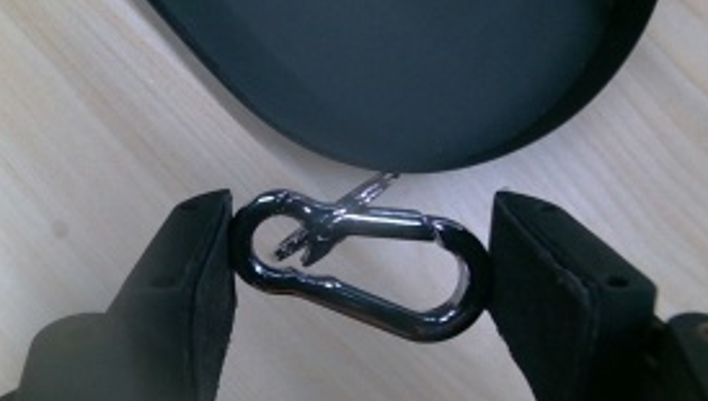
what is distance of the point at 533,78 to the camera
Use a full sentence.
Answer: The camera sees the point at 533,78 at a depth of 0.202 m.
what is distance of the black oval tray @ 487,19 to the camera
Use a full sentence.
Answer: The camera sees the black oval tray @ 487,19 at a depth of 0.200 m.
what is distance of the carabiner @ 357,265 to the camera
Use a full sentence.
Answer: The camera sees the carabiner @ 357,265 at a depth of 0.205 m.
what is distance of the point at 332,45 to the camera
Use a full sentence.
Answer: The camera sees the point at 332,45 at a depth of 0.198 m.
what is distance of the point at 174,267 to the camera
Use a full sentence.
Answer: The camera sees the point at 174,267 at a depth of 0.074 m.
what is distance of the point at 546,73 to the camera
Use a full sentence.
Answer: The camera sees the point at 546,73 at a depth of 0.202 m.
